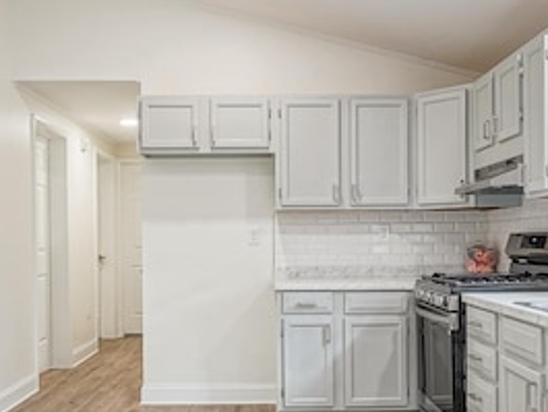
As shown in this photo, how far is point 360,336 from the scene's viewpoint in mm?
3555

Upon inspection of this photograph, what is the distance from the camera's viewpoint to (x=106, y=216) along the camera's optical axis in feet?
22.7

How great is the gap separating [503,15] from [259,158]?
1804 millimetres

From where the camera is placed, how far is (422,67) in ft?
14.0

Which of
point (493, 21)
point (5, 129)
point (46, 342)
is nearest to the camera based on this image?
point (493, 21)

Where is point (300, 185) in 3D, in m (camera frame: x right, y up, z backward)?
(0.19, 0.13, -3.94)

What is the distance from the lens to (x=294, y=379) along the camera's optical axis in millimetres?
3556

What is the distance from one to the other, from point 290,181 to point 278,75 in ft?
2.64

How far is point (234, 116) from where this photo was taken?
3998 millimetres

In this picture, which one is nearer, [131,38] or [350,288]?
[350,288]

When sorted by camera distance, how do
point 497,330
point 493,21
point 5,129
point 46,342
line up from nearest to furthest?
point 497,330 → point 493,21 → point 5,129 → point 46,342

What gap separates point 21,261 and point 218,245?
1453 millimetres

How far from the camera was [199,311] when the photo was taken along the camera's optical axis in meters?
4.19

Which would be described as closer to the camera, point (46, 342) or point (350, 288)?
point (350, 288)

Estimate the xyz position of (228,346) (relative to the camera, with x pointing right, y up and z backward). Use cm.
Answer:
(-32, -102, -416)

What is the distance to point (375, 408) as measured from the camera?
11.5 feet

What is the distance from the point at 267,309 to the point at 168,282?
0.74 metres

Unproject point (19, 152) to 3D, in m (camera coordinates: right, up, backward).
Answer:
(-1.84, 0.37, -4.33)

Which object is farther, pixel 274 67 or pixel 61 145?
pixel 61 145

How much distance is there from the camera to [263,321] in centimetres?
418

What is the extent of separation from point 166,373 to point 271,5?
104 inches

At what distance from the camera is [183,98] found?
402 centimetres

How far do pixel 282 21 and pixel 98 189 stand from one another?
3499mm
